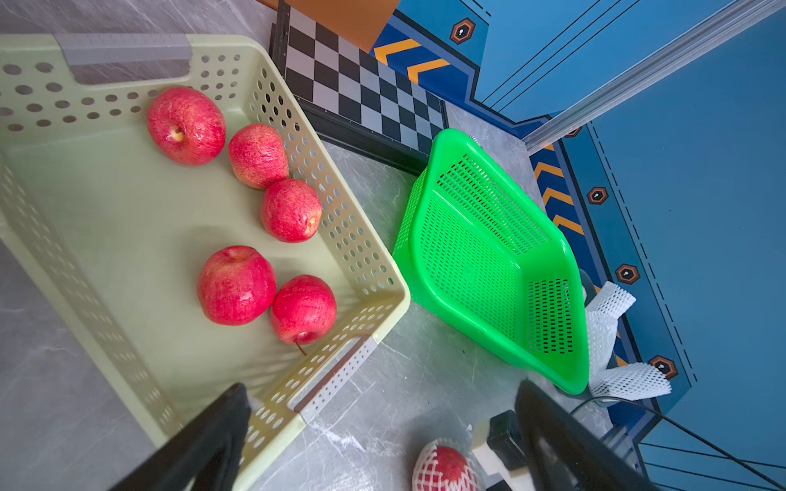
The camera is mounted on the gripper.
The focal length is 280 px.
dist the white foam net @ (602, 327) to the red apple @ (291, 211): 546 mm.
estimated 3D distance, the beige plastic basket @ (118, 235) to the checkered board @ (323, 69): 296 mm.
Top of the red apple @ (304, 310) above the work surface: 62 mm.
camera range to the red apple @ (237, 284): 217 mm.
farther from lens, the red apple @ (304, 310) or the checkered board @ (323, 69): The checkered board.
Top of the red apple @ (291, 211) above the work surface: 64 mm.
